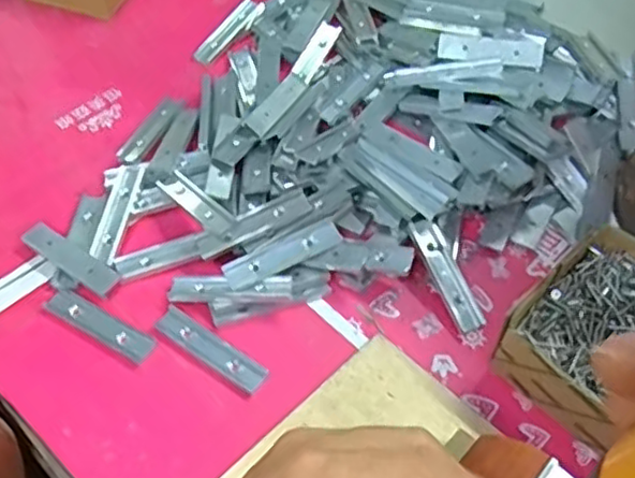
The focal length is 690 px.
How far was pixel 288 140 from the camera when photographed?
509 mm

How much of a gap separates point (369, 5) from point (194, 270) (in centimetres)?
32.2

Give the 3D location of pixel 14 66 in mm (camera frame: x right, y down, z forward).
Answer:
(-258, -147, 589)

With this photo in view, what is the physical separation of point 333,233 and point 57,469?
21.8 cm

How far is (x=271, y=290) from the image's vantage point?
448mm

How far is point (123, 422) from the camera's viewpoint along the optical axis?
0.404m

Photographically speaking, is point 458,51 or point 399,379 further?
point 458,51

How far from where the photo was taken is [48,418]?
0.403m

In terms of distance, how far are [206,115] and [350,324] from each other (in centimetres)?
20.8

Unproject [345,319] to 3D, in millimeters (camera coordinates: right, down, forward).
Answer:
(18, 52, 448)

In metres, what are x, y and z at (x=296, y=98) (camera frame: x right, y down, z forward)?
(-0.017, -0.111, 0.549)

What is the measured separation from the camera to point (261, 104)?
0.535 metres

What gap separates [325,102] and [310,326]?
0.199 metres

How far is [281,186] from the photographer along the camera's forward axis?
0.493 meters

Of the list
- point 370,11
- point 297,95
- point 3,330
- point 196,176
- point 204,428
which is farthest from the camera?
point 370,11

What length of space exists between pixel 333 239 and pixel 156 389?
5.76 inches

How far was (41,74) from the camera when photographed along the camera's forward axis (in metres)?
0.588

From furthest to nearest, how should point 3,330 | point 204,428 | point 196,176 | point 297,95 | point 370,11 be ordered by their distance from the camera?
point 370,11 > point 297,95 > point 196,176 > point 3,330 > point 204,428

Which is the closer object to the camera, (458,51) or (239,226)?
(239,226)

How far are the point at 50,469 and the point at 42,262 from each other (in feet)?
0.461

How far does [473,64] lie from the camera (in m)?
0.527

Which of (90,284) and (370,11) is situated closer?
(90,284)

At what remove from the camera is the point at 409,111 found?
54.2 centimetres
